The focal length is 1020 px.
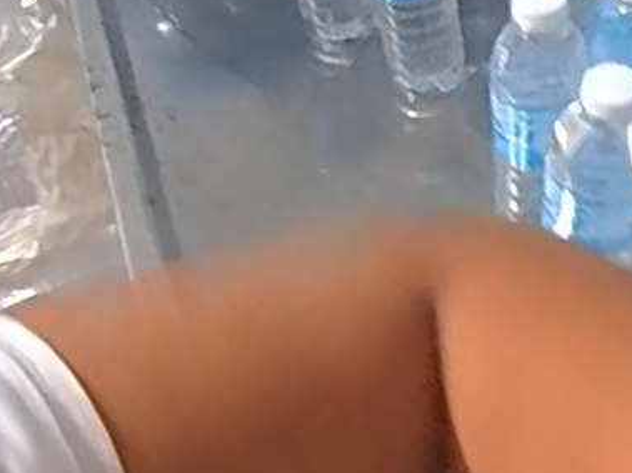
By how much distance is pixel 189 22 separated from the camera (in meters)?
1.014

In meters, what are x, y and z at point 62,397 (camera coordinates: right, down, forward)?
(-0.044, 0.028, 0.197)

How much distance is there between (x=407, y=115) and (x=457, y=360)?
0.613m

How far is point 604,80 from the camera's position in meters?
0.490

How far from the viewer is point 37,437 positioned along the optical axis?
19.1 cm

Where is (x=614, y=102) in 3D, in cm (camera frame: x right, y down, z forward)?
(14.8, -6.6, 49.0)

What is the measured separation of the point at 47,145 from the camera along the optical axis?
4.198 ft

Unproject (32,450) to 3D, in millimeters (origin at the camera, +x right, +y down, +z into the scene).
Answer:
(-47, 36, 189)

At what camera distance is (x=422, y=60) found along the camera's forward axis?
81.2 cm

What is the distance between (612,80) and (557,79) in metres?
0.096

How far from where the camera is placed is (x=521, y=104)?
0.577m

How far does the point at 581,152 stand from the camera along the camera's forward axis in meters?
0.541

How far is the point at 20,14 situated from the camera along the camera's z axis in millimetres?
1236

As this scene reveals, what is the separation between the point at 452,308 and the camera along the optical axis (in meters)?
0.239
